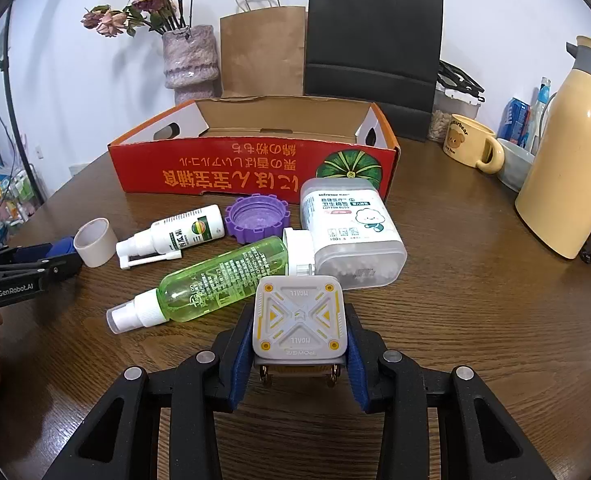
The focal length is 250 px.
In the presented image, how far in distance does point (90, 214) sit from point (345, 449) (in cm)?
36.0

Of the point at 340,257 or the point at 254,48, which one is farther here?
the point at 254,48

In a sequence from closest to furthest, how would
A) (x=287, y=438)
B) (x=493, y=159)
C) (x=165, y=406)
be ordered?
(x=165, y=406) < (x=287, y=438) < (x=493, y=159)

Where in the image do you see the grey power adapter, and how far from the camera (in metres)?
(300,319), 0.100 metres

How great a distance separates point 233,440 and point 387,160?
22.7cm

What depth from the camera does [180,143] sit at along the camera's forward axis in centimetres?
21.3

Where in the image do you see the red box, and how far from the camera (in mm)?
(253, 167), 223 mm

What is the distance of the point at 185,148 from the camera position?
217mm

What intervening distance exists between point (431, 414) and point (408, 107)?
18.96 inches

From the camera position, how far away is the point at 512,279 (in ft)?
0.564

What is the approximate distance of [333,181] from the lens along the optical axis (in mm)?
194

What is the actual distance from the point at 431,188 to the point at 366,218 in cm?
18.5

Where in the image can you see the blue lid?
[62, 248]

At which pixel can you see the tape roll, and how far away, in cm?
(95, 242), 16.7 cm

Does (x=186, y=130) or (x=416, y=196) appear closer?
(x=416, y=196)

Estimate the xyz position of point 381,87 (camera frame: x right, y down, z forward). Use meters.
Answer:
(0.160, -0.286, 0.386)

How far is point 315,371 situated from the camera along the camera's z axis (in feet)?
0.307

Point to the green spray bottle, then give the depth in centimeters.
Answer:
(220, 283), 14.1 centimeters

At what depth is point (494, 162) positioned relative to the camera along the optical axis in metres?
0.305

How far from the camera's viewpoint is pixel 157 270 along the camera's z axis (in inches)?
7.14

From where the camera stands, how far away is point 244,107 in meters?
0.392

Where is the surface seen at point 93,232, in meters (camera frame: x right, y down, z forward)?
(-0.194, -0.008, 0.183)
